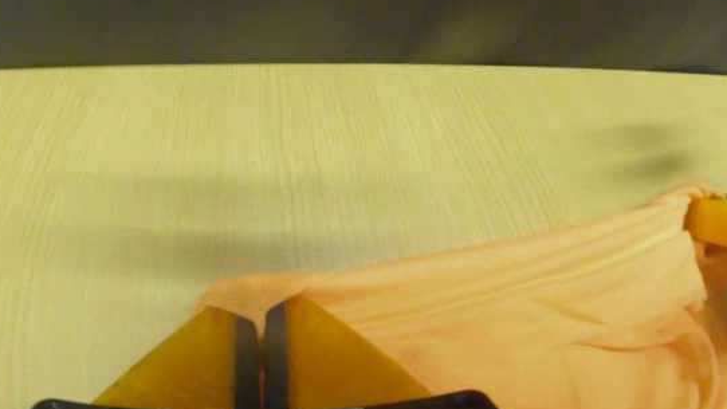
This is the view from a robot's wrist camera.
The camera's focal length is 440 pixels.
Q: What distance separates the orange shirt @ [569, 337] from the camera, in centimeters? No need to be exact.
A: 21
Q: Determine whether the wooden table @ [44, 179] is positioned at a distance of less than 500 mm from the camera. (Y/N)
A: Y
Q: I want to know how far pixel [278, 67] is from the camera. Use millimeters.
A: 291
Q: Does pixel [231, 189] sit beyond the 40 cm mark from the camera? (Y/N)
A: N
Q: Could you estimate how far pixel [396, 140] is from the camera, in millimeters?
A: 283
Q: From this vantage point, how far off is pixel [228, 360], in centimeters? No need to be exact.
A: 10
